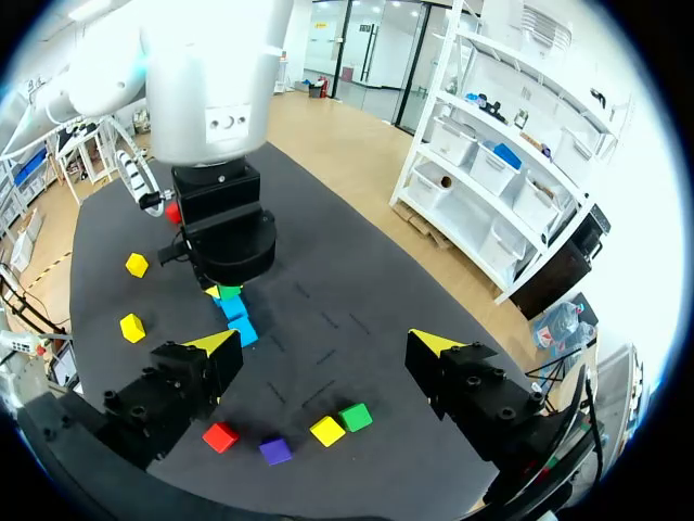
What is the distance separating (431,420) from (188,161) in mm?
410

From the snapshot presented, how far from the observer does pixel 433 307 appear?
37.6 centimetres

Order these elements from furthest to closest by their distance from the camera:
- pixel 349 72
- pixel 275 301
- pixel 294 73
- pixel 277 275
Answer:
pixel 294 73, pixel 349 72, pixel 277 275, pixel 275 301

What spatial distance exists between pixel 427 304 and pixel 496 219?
4.375 ft

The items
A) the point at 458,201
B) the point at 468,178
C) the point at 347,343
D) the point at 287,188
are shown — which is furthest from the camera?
the point at 458,201

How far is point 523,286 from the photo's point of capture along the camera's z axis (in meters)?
1.175

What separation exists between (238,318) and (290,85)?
429.4cm

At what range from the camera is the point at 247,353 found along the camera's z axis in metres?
0.284

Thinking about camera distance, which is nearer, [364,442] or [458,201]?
[364,442]

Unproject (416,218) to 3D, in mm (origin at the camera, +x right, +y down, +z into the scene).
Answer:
(611, -252, 1581)

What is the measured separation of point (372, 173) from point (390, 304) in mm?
1819

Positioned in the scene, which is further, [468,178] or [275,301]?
[468,178]

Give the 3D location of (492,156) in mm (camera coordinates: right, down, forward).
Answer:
(879, -531, 952)

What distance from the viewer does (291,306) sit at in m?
0.342

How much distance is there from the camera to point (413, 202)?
154.8cm

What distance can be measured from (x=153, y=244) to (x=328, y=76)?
13.472 ft

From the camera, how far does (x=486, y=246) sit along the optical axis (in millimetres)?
1245

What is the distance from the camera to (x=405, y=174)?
150.5cm

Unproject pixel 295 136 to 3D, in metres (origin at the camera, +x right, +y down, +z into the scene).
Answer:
(-0.402, -1.262, 2.224)

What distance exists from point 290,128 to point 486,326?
2.663 m

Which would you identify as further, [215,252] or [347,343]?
[347,343]

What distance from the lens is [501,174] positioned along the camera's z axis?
3.153ft

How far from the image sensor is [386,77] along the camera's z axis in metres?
2.647
